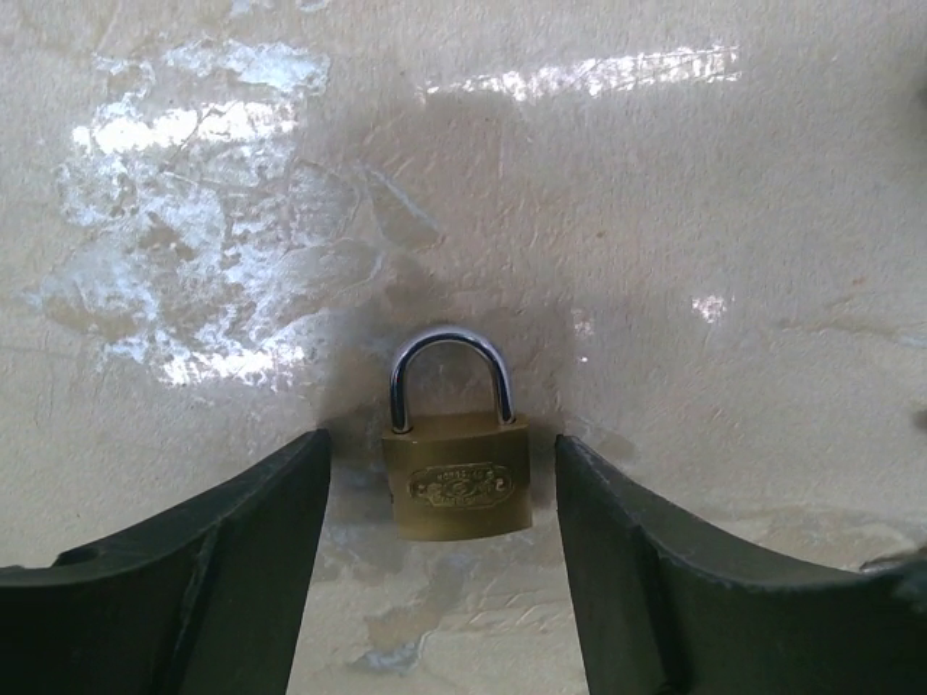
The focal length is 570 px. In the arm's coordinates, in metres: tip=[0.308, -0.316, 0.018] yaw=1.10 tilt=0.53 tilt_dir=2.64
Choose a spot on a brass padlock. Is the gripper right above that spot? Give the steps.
Brass padlock: at (458, 469)
Going straight down, the gripper lands at: (441, 445)
Error right in the picture ~ 0.004 m
Error up in the picture ~ -0.004 m
Picture right, in the arm's axes = (cos(yaw), sin(yaw)) = (cos(1.10), sin(1.10)) = (0.454, 0.891)
Picture up, in the arm's axes = (-sin(yaw), cos(yaw)) = (-0.891, 0.454)
Move = error right * picture right + error up * picture up = 0.004 * (0.454, 0.891) + (-0.004) * (-0.891, 0.454) = (0.005, 0.002) m
Goal = tip + move = (0.308, -0.316) + (0.005, 0.002) = (0.313, -0.314) m
Length of the move = sqrt(0.005**2 + 0.002**2) = 0.005 m
Lined up (within 0.02 m)? 0.005 < 0.02, so yes
